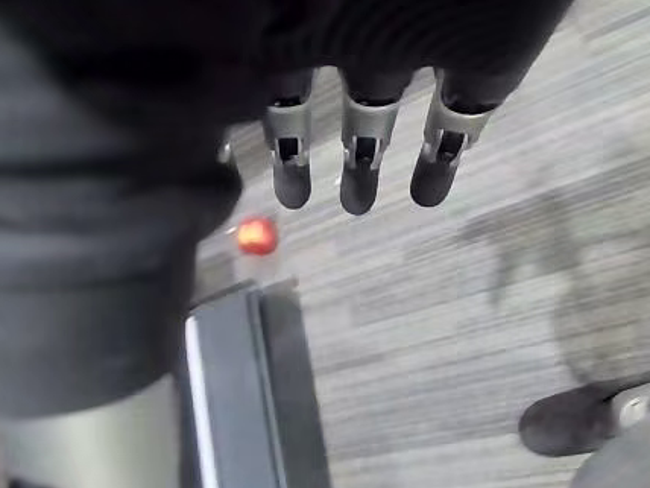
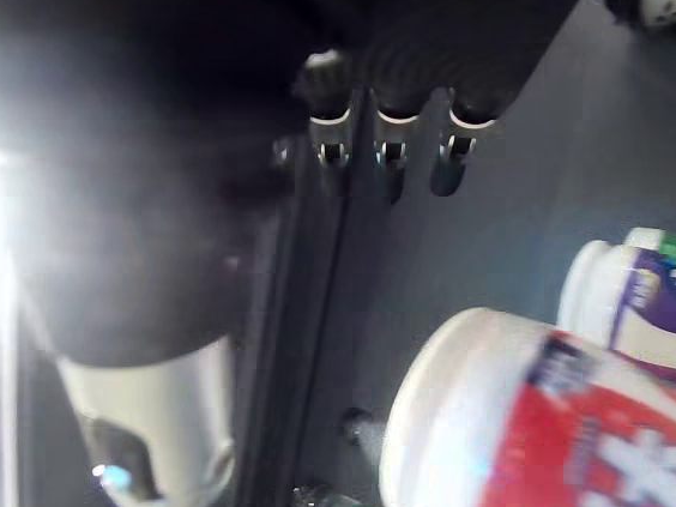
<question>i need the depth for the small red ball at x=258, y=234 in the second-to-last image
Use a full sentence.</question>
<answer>The distance from the camera to the small red ball at x=258, y=234 in the second-to-last image is 68.7 centimetres.</answer>
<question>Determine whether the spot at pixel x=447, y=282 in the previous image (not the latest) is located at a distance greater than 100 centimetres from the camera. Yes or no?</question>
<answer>No.</answer>
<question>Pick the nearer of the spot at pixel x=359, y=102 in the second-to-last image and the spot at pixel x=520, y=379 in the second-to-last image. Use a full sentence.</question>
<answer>Depth-wise, of the spot at pixel x=359, y=102 in the second-to-last image and the spot at pixel x=520, y=379 in the second-to-last image, the nearer is the spot at pixel x=359, y=102 in the second-to-last image.</answer>
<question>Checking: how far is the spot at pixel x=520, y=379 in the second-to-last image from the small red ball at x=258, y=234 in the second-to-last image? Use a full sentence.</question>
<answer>The direct distance between the spot at pixel x=520, y=379 in the second-to-last image and the small red ball at x=258, y=234 in the second-to-last image works out to 40.0 centimetres.</answer>
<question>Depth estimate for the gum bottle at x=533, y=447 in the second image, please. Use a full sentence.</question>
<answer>The gum bottle at x=533, y=447 in the second image lies at roughly 7.7 centimetres from the camera.</answer>
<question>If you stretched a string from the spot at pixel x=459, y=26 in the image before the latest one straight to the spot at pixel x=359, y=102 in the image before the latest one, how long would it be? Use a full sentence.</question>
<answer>The direct distance between the spot at pixel x=459, y=26 in the image before the latest one and the spot at pixel x=359, y=102 in the image before the latest one works out to 7.0 centimetres.</answer>
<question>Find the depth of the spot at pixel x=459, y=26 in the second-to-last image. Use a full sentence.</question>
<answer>The camera is separated from the spot at pixel x=459, y=26 in the second-to-last image by 7.4 centimetres.</answer>
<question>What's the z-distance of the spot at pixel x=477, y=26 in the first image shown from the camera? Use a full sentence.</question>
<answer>The distance from the camera to the spot at pixel x=477, y=26 in the first image shown comes out to 7.4 centimetres.</answer>
